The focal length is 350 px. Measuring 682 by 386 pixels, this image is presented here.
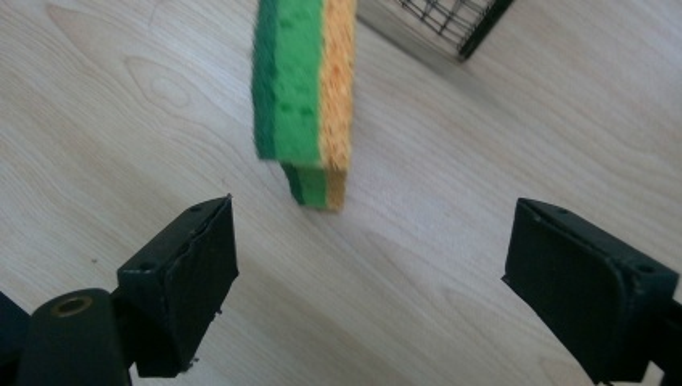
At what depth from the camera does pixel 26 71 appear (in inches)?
7.80

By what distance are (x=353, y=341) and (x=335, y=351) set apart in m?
0.010

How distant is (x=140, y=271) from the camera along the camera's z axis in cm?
6.3

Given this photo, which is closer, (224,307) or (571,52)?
(224,307)

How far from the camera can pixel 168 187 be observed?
0.190 meters

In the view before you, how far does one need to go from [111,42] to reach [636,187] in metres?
0.309

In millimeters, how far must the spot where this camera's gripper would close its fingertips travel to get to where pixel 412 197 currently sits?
84

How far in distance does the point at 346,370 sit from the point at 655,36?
262 mm

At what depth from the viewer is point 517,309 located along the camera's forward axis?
18.3cm

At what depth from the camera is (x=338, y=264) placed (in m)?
0.186

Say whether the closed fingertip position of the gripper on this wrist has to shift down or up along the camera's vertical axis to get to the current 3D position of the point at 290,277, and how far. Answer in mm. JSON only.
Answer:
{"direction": "down", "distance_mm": 38}

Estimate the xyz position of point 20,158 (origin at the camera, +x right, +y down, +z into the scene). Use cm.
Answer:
(-17.7, -1.9, 19.2)

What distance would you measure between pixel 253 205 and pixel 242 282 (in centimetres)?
4.1

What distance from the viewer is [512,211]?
19.0cm

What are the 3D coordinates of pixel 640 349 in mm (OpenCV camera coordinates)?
(56, 29, 65)

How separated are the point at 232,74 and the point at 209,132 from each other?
3.6 centimetres

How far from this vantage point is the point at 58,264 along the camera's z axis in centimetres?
18.5

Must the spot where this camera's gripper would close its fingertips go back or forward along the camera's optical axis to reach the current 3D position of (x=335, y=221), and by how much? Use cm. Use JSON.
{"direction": "forward", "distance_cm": 7.6}

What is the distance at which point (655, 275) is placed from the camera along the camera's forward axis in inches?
2.41

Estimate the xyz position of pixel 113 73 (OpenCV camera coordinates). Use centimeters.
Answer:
(-13.0, -6.8, 19.9)

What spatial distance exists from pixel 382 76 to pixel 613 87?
0.135 m

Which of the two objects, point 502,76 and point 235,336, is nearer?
point 235,336

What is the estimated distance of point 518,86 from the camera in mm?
200

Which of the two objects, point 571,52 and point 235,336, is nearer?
point 235,336

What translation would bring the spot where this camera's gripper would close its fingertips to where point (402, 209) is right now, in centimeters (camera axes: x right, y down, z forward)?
(2.5, 0.3, 7.7)
